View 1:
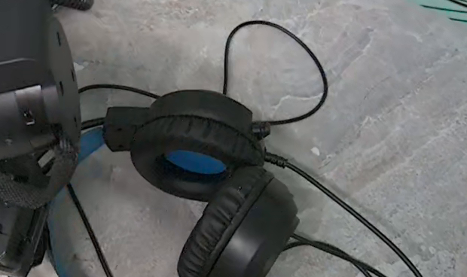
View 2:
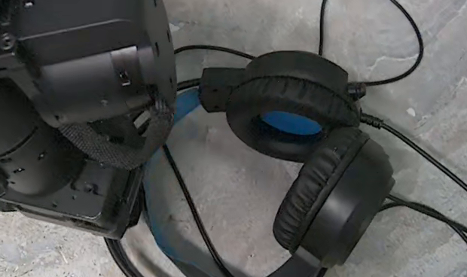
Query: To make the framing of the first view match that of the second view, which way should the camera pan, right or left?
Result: Left
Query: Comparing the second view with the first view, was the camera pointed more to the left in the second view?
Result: Yes
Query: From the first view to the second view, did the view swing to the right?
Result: No
